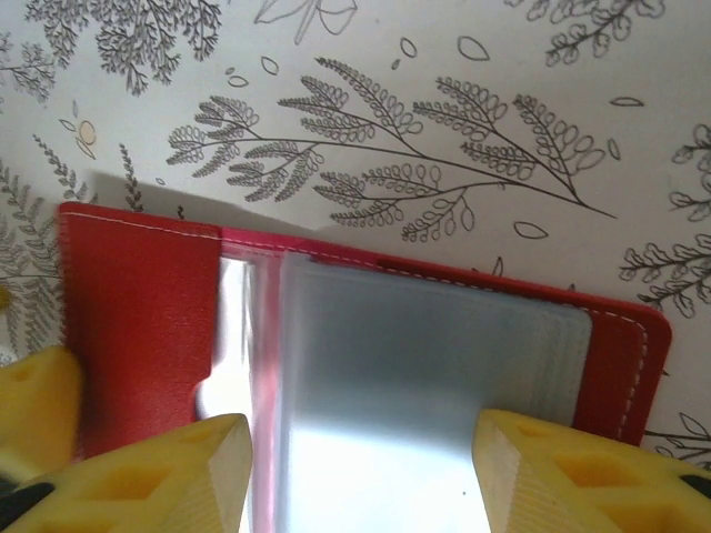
Q1. Left or right: which way must the jaws travel to line up with the red card holder at pixel column 141, row 272? Reply in plain English.
A1. Aligning the TCP with the red card holder at pixel column 141, row 272 requires a shift to the left.

Q2. Compute the distance along the gripper's forward axis from the finger tips to the red card holder at pixel column 141, row 272. Reply in plain English.
A2. The red card holder at pixel column 141, row 272 lies ahead of the gripper tips, along the gripper axis, by 4 cm.

